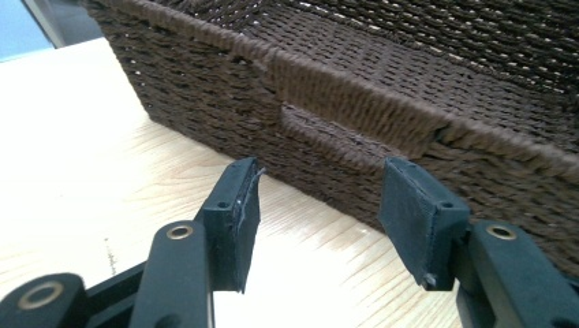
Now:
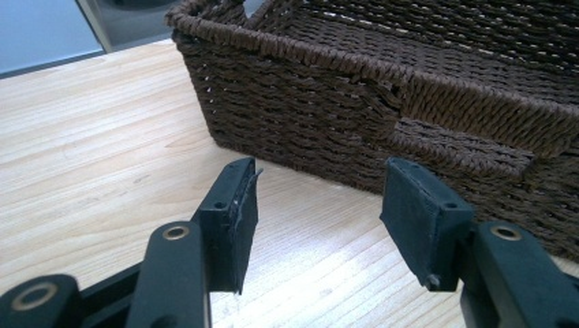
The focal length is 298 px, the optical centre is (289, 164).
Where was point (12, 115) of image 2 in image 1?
out of view
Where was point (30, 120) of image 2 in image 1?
out of view
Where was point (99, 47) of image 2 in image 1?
[50, 46]
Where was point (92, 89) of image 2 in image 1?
[9, 95]
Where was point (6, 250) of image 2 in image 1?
out of view
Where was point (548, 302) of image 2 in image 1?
on the gripper
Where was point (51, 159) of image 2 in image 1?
out of view
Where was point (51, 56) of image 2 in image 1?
out of view
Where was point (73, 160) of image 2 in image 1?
out of view
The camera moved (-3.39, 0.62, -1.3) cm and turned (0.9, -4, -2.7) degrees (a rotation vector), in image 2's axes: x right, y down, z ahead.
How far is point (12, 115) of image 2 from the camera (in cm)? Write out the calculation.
Same point in image 1: out of view, so can't triangulate
Depth by eye ≈ 29.3 cm
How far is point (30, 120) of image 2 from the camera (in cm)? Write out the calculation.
Same point in image 1: out of view, so can't triangulate
Depth by eye ≈ 28.9 cm
